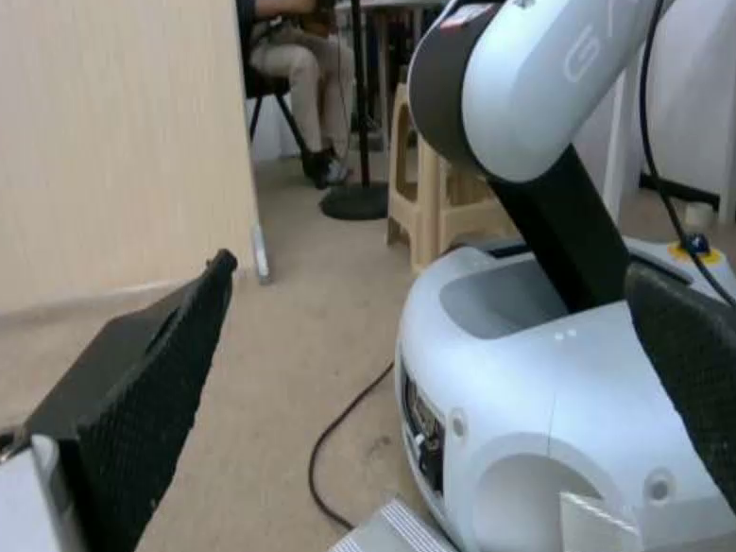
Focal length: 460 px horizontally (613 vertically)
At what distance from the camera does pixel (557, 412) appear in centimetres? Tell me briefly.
I'd estimate 46 centimetres.
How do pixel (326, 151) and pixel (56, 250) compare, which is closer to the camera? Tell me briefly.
Pixel (56, 250), it seems.
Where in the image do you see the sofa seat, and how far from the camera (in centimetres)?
I don't see the sofa seat anywhere in the frame.
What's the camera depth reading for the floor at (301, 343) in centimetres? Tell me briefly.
Maybe 110 centimetres.
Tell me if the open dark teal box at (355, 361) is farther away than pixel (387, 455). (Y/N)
I'd need a view that shows the open dark teal box, and this one doesn't.
